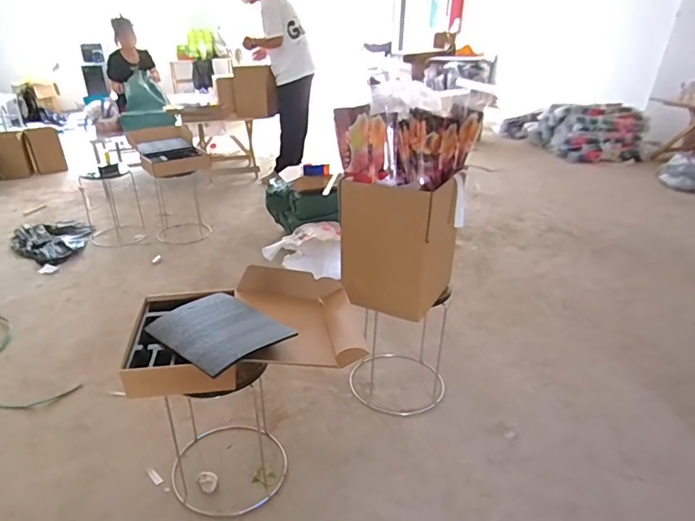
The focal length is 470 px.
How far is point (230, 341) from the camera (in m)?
1.180
